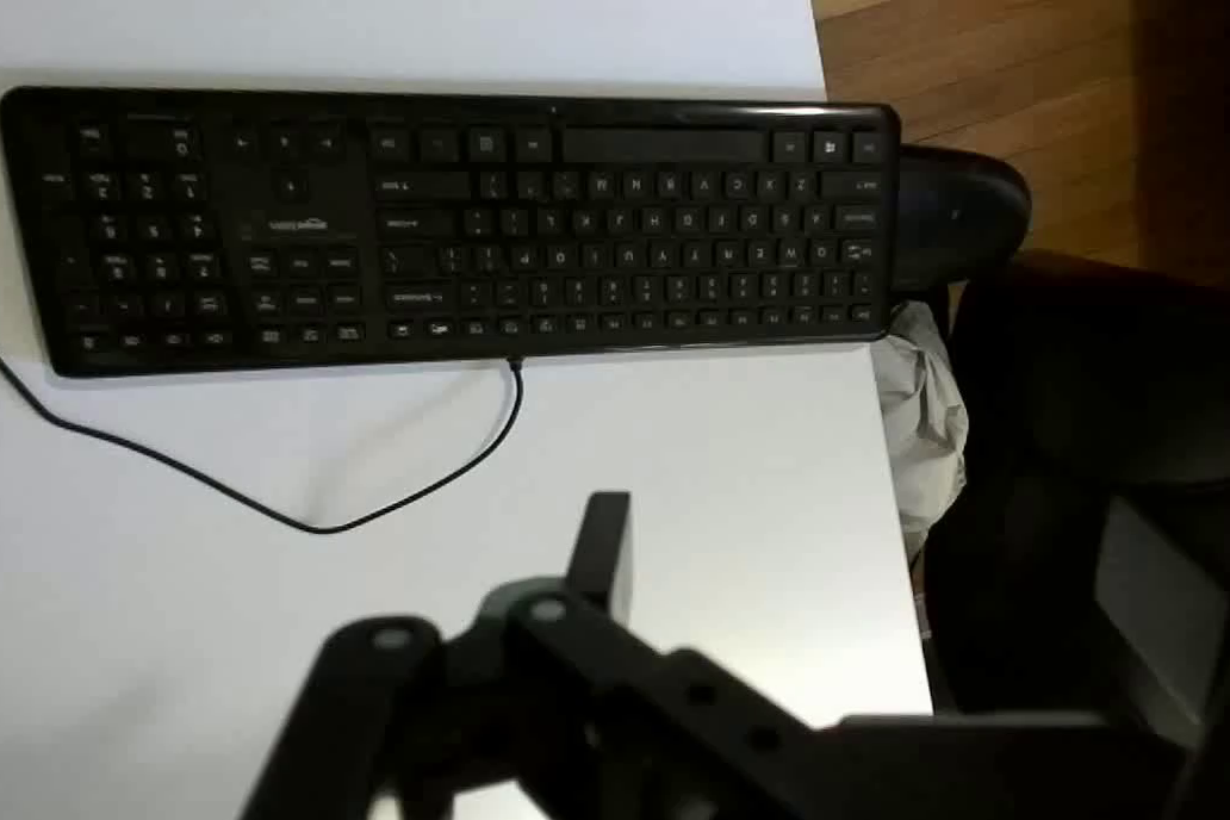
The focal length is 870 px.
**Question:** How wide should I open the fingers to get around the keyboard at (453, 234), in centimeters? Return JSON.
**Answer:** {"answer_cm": 13.6}

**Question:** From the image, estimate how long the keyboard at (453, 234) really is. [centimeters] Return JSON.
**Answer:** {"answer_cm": 45.1}

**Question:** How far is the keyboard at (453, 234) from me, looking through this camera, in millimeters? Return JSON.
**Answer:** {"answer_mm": 463}

